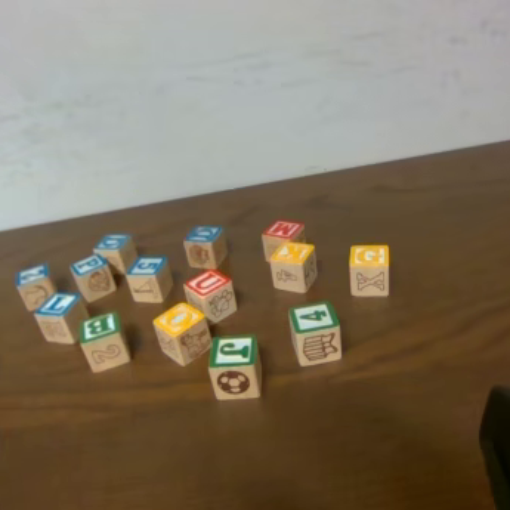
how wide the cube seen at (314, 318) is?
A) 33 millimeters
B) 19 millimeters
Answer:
A
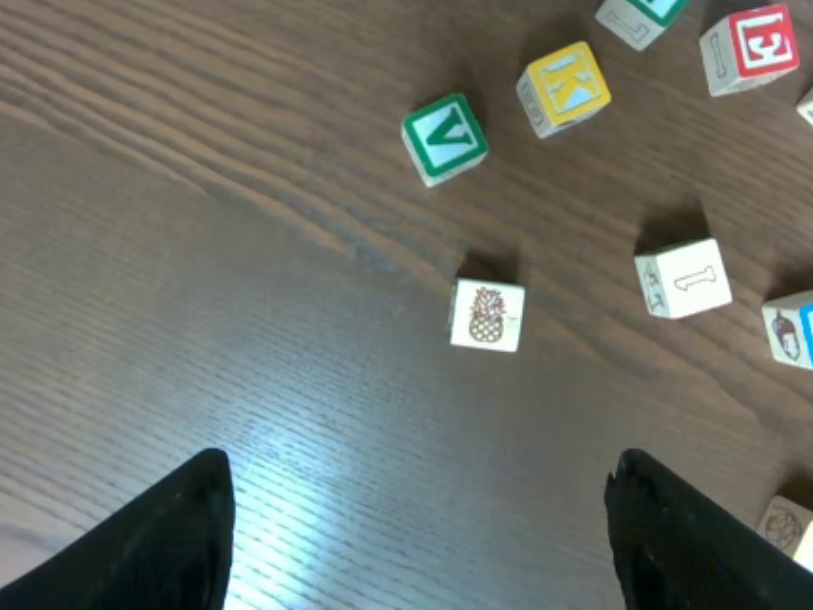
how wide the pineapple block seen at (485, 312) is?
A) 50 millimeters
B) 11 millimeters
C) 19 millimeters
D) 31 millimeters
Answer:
D
